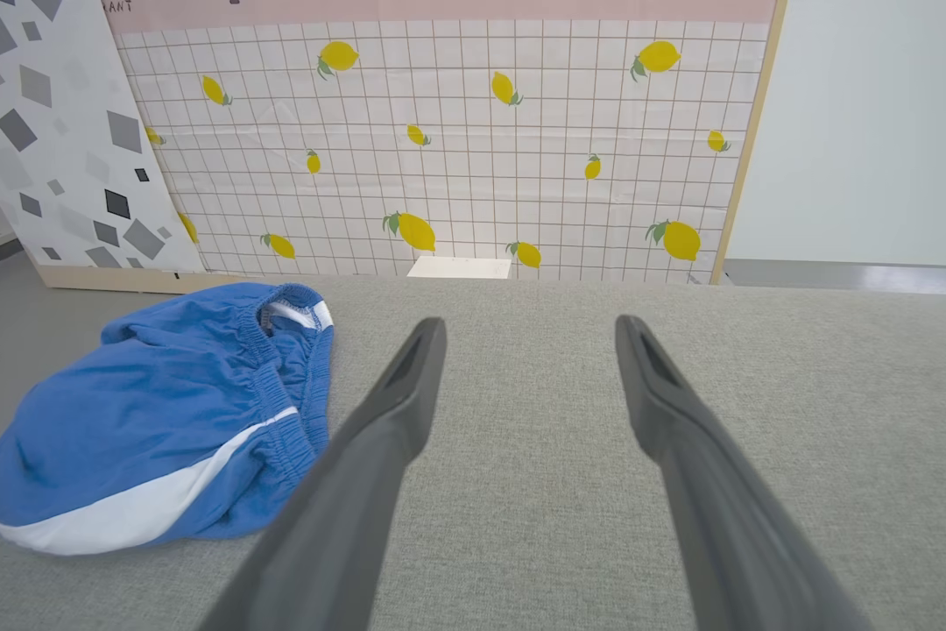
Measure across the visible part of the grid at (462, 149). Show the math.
True span ~ 123.8 cm
Opposite edges: (160, 146), (740, 152)
Span in the image = sqrt((740 - 160)**2 + (152 - 146)**2) = 580 px
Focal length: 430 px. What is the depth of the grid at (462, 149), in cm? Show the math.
Depth = focal length * true span / span in the image = 430 * 123.8 / 580 = 91.8 cm
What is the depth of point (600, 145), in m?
0.85
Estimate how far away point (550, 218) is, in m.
0.94
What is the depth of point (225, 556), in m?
0.21
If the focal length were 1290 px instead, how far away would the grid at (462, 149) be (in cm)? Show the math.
Depth = focal length * true span / span in the image = 1290 * 123.8 / 580 = 275.3 cm
